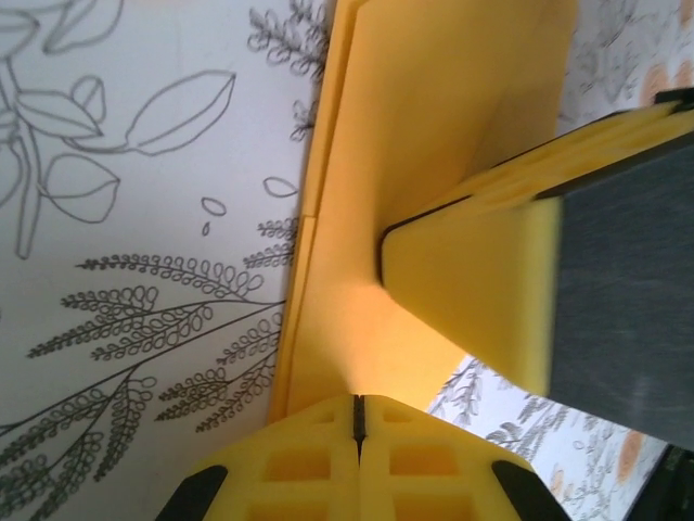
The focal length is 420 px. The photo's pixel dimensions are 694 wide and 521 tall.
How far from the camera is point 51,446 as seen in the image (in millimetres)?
62

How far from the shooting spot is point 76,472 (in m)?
0.06

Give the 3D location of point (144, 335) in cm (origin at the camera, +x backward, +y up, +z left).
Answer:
(-6.8, -1.2, 3.3)

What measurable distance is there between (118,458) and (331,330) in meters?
0.04

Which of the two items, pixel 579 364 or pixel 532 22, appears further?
pixel 532 22

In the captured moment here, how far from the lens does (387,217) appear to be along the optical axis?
96 millimetres

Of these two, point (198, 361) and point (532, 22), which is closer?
point (198, 361)

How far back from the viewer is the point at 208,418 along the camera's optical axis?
0.253 ft

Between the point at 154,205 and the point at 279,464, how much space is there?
0.154 feet

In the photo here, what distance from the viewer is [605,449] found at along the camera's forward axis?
228 millimetres

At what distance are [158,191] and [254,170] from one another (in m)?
0.02

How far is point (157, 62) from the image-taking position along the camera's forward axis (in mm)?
62

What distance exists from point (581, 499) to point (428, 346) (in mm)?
174

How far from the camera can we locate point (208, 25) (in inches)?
2.61

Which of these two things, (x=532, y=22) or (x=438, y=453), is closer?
(x=438, y=453)

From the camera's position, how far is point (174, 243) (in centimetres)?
6.8

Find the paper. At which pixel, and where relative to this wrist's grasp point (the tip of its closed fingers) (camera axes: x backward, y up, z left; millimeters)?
(434,121), offset (-7, 68, -18)

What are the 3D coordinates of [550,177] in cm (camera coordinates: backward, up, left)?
(-7.5, 1.5, -3.6)
